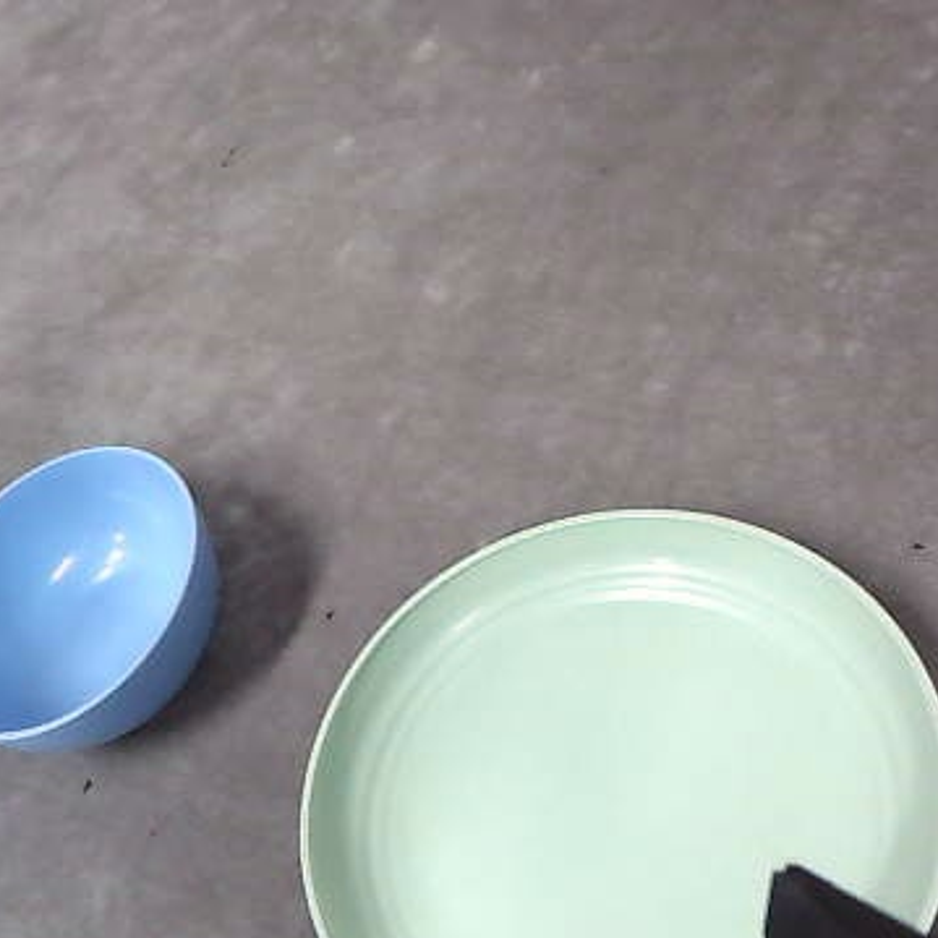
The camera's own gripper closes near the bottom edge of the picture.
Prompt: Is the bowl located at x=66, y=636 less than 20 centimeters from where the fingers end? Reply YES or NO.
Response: NO.

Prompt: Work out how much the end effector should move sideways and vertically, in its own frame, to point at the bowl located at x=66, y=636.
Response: Left by 11.7 centimeters, then down by 11.8 centimeters.

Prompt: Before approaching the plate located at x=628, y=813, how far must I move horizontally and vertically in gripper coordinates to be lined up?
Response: Right by 9.3 centimeters, then down by 11.9 centimeters.

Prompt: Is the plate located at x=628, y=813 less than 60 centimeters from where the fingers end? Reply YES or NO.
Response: YES.

